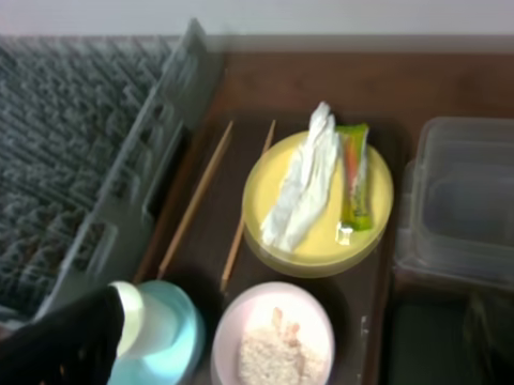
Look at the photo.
### If the light blue bowl at <162, 368> were pushed to the left in the image, would it end up nearer the photo's centre?
No.

### Which side edge, right or left, would the light blue bowl at <162, 368> leave the frame through if it took the shortest horizontal path out?
Left.

